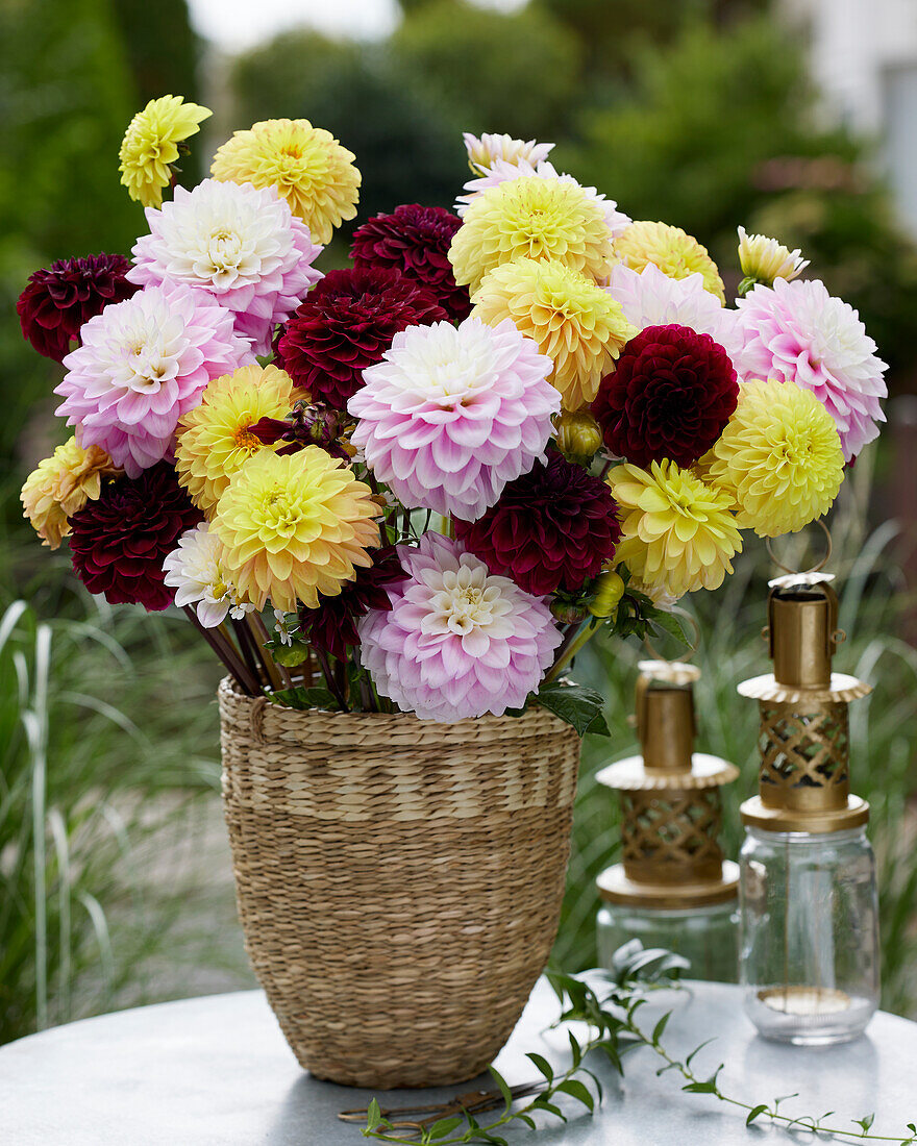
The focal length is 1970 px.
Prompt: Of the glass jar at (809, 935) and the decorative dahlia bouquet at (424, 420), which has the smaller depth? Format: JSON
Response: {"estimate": "decorative dahlia bouquet"}

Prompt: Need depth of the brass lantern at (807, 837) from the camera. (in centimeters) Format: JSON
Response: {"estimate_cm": 133.0}

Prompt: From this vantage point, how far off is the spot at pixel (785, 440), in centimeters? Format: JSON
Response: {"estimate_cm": 112.4}

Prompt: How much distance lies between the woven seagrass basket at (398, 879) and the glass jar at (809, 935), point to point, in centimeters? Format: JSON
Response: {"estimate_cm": 31.1}

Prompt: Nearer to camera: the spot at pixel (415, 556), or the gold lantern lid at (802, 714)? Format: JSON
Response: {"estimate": "spot at pixel (415, 556)"}

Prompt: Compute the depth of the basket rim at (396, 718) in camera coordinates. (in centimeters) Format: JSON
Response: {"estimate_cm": 118.3}

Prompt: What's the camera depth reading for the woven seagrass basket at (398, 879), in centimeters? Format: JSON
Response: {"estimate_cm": 120.9}

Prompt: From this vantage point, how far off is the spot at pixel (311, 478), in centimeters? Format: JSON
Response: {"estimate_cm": 108.4}

